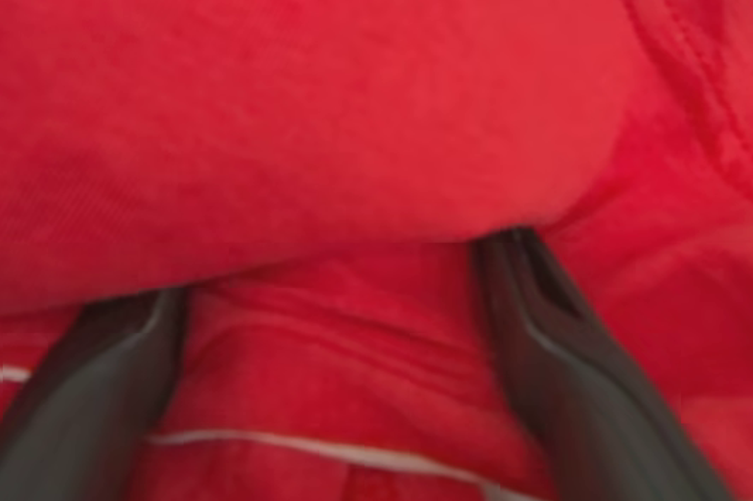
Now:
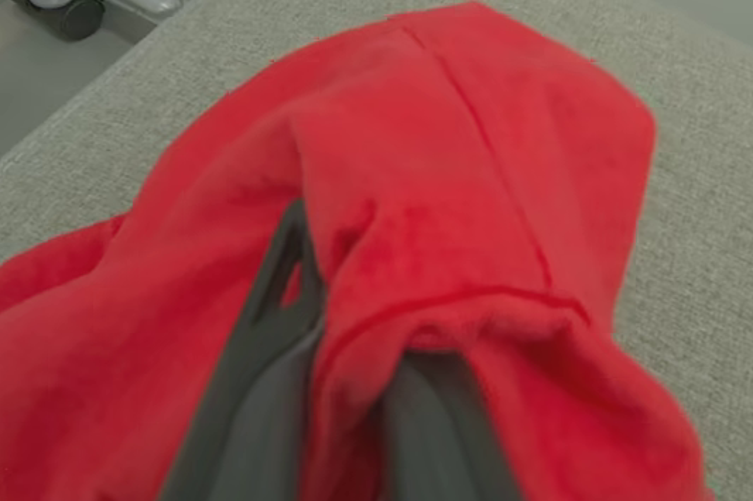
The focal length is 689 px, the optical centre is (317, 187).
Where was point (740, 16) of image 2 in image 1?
out of view
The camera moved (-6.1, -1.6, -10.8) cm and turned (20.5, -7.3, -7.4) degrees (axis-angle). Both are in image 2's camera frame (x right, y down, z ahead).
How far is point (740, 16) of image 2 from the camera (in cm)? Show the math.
Match in image 1: out of view, so can't triangulate
Depth by eye ≈ 51.8 cm
